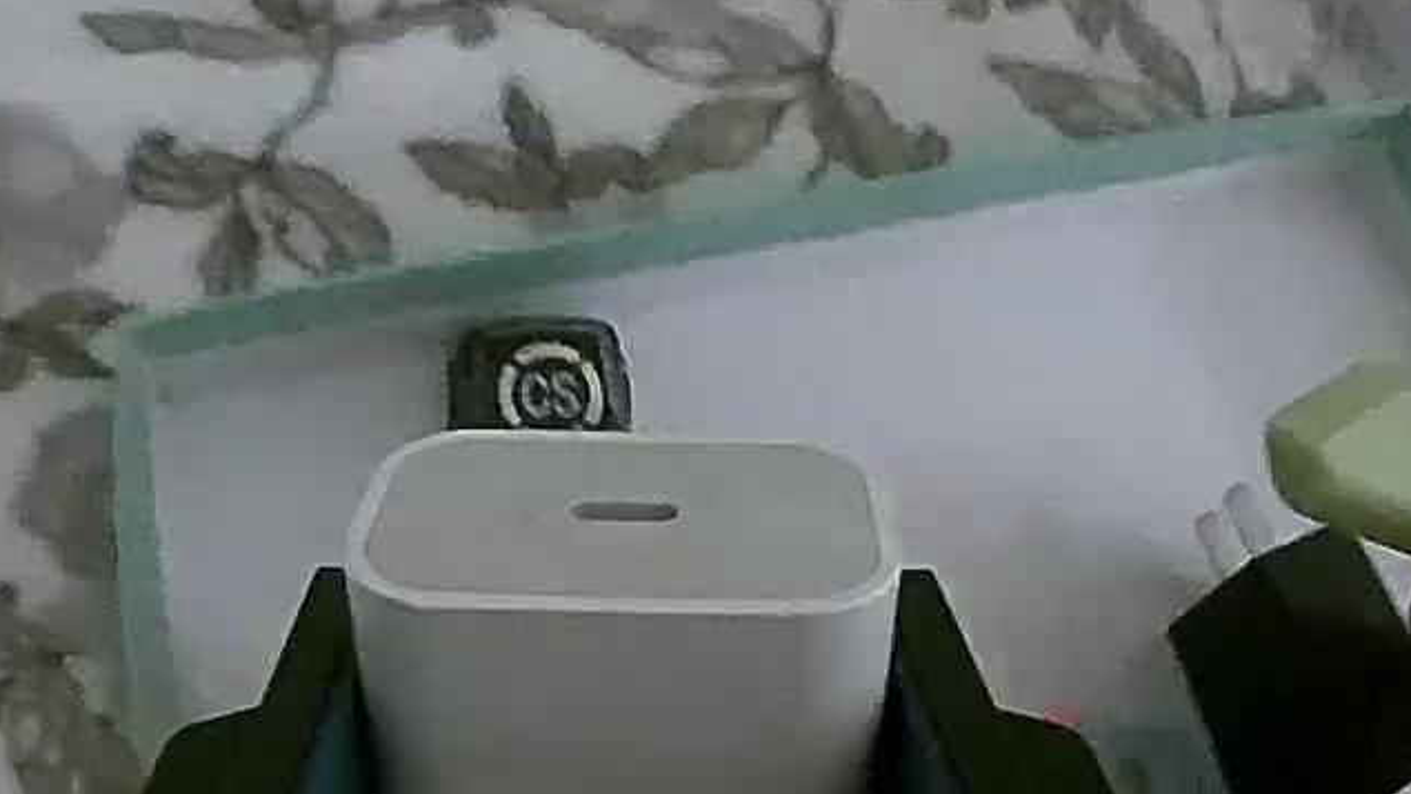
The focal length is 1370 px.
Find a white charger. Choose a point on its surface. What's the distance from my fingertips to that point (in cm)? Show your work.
Where the fingertips would meet: pixel (611, 616), depth: about 13.1 cm
White charger: pixel (623, 652), depth: about 9.5 cm
Forward = object depth - fingertip depth = 9.5 - 13.1 = -3.6 cm
Right of the fingertips: about 0.1 cm
Down from the fingertips: about -0.7 cm
Distance = sqrt(forward^2 + right^2 + down^2) = sqrt((-3.6)^2 + 0.1^2 + (-0.7)^2) = 3.7 cm
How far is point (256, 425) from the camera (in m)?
0.250
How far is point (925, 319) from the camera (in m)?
0.276
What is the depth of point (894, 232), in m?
0.272
